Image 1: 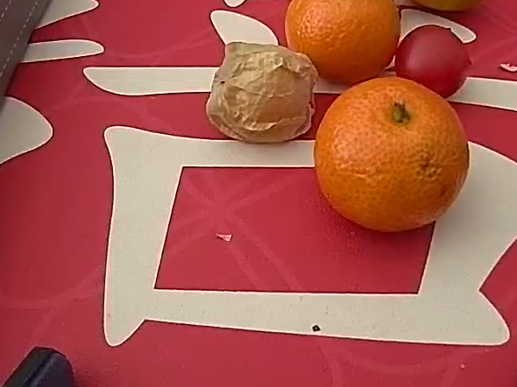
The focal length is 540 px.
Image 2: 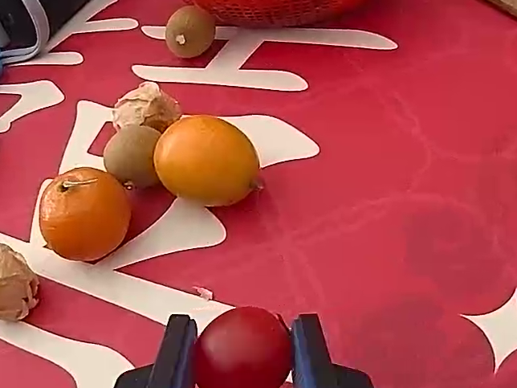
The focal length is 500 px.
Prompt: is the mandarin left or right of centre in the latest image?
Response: left

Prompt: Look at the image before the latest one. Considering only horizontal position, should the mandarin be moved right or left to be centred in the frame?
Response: left

